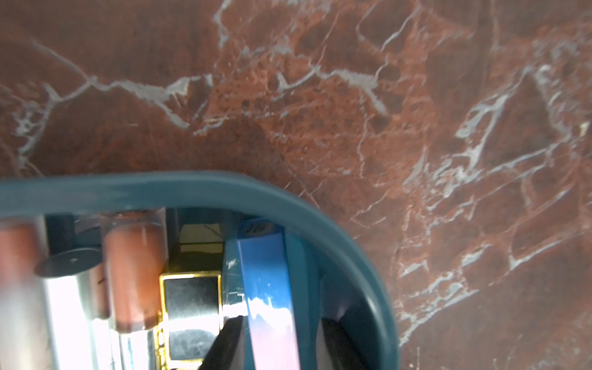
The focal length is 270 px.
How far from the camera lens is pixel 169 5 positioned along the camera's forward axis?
9.8 cm

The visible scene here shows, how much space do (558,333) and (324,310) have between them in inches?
6.69

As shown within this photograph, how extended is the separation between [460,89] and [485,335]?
13.6 centimetres

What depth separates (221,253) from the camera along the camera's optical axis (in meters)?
0.110

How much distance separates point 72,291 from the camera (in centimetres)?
9.4

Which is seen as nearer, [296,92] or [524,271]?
[296,92]

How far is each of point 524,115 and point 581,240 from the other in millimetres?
84

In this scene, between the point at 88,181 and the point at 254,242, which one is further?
the point at 254,242

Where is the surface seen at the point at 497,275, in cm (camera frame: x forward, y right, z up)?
(16.1, 11.3, -4.7)

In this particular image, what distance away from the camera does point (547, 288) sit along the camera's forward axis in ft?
0.560

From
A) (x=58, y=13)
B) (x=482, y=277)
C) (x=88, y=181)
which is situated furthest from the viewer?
(x=482, y=277)

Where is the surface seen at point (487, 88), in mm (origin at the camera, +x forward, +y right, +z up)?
(133, 91, 43)

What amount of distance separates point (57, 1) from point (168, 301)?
0.364 feet

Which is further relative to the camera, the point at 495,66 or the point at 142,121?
the point at 495,66

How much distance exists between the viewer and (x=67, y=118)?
99 millimetres

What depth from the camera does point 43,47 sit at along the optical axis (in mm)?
93

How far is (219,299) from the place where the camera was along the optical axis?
10.4 centimetres

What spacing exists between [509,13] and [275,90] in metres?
0.112

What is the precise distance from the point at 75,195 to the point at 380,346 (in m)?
0.073

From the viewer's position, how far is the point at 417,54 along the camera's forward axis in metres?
0.122

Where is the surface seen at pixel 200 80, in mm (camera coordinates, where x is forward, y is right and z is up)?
(106, -39, 40)

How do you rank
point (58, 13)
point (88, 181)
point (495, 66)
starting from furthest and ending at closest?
point (495, 66) > point (58, 13) > point (88, 181)

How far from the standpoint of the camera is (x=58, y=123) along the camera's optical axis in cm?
9.9
